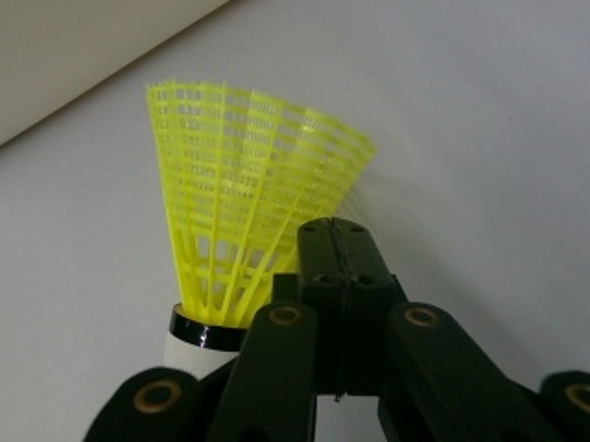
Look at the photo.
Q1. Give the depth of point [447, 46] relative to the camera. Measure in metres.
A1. Roughly 0.149 metres.

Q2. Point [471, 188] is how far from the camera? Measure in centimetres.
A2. Maybe 12.9 centimetres.

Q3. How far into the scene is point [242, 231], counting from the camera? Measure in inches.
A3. 3.7 inches.

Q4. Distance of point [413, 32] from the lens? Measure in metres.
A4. 0.155 metres from the camera.

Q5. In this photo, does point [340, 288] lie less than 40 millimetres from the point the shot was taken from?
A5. No

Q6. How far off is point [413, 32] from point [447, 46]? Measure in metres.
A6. Best guess: 0.015 metres.

